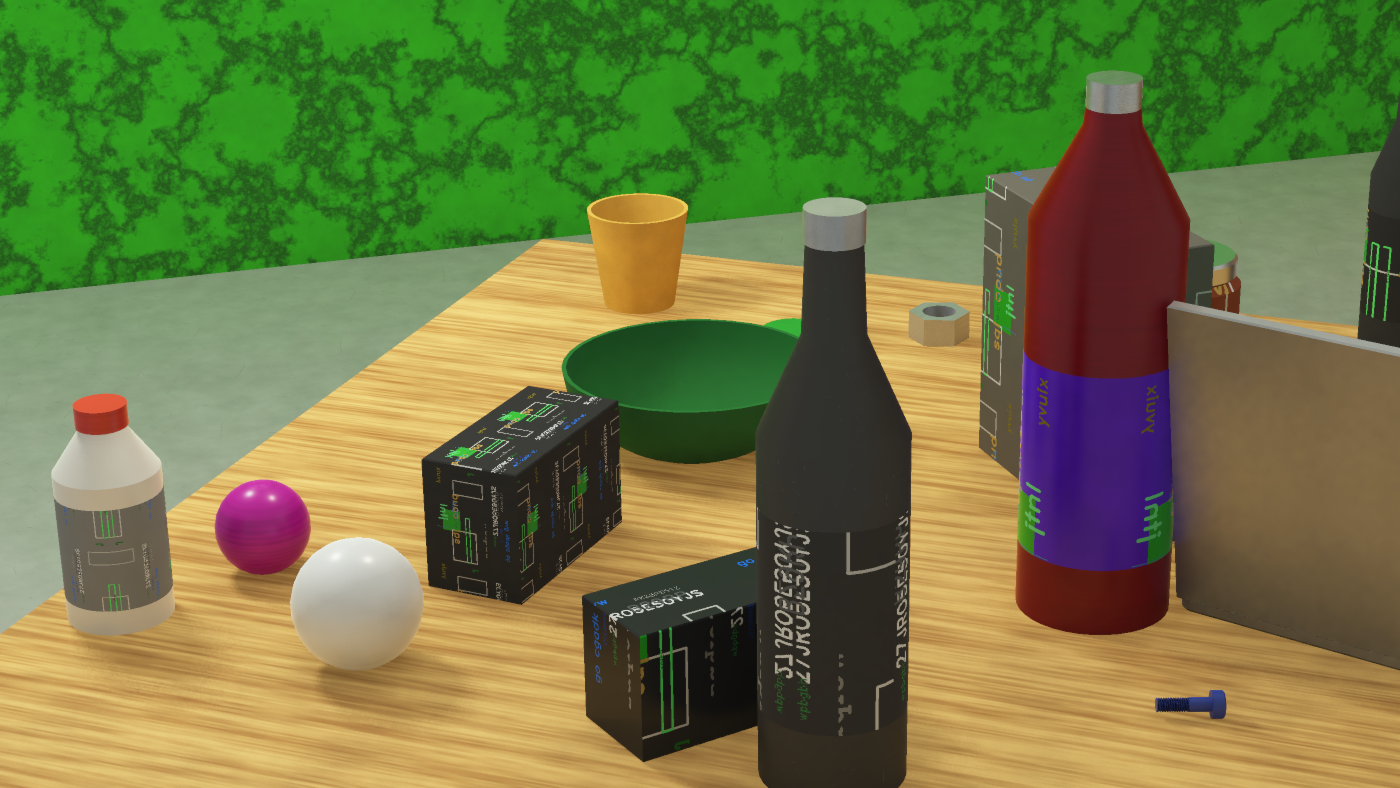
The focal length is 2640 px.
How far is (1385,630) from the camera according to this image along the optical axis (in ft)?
4.710

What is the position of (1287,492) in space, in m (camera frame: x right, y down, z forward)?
(0.318, 0.053, 1.432)

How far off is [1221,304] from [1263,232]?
118.93 inches

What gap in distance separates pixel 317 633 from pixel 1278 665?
20.69 inches

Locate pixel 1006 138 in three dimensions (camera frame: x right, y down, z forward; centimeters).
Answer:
(57.3, -47.8, 494.4)

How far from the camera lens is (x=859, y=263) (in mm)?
1244

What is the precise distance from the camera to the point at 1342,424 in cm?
139.0

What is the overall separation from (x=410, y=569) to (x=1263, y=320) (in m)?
0.479

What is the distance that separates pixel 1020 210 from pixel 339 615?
50.4 cm

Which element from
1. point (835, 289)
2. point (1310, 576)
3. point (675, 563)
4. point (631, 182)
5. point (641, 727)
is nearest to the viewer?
point (835, 289)

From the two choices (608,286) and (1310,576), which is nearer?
(1310,576)

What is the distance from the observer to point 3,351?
4.248m

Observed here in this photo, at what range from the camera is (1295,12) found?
5.026 metres

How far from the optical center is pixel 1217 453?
1.449 meters

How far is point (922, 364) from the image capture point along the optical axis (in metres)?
1.891

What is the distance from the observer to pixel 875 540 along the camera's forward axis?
1270 mm

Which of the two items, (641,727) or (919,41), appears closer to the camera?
(641,727)

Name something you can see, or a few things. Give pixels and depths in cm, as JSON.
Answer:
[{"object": "bottle", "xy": [833, 536], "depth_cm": 126.3}, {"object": "bowl", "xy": [683, 382], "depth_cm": 181.5}]
